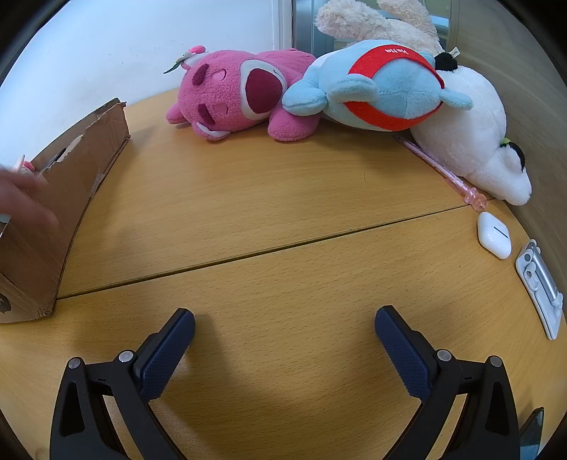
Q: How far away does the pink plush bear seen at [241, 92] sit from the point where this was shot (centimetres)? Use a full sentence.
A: The distance between the camera and the pink plush bear seen at [241, 92] comes out to 18.4 centimeters.
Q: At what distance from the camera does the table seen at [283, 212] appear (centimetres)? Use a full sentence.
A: The estimated depth of the table seen at [283, 212] from the camera is 16.2 centimeters.
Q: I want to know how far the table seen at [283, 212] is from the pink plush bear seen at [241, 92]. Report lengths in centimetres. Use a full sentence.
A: From the table seen at [283, 212] to the pink plush bear seen at [241, 92] it is 14.5 centimeters.
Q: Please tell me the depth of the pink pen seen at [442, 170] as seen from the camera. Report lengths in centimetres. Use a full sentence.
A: The depth of the pink pen seen at [442, 170] is 19.5 centimeters.
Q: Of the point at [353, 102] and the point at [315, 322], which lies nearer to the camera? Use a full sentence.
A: Looking at the point at [353, 102] and the point at [315, 322], the camera sits closer to the point at [315, 322].
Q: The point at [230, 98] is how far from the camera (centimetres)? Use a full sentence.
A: The point at [230, 98] sits 18.5 centimeters from the camera.
